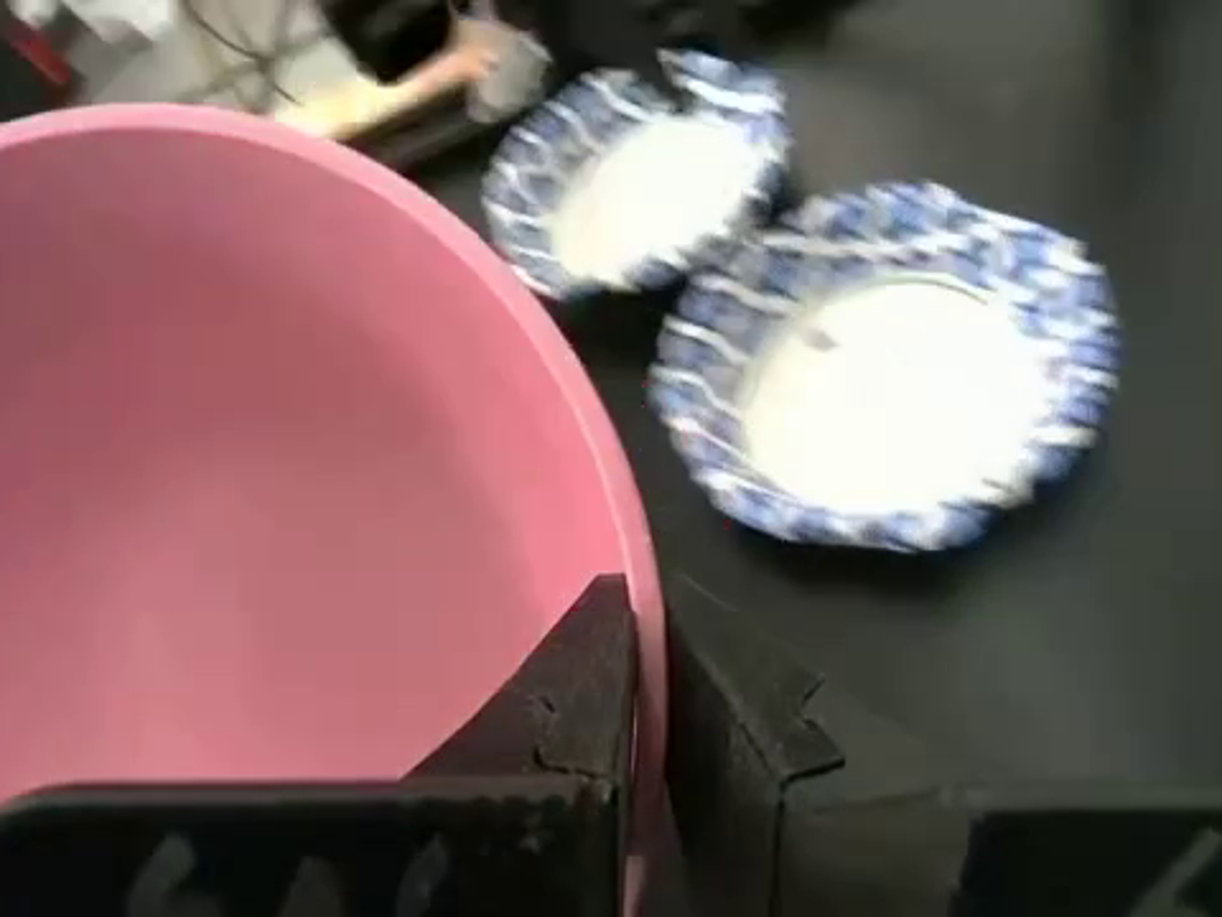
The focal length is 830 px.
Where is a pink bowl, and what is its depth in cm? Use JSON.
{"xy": [194, 500], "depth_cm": 15.6}
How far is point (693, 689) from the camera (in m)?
0.080
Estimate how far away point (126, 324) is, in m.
0.141
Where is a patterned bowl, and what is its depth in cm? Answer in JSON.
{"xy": [884, 368], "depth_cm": 39.7}
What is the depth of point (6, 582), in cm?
15.3
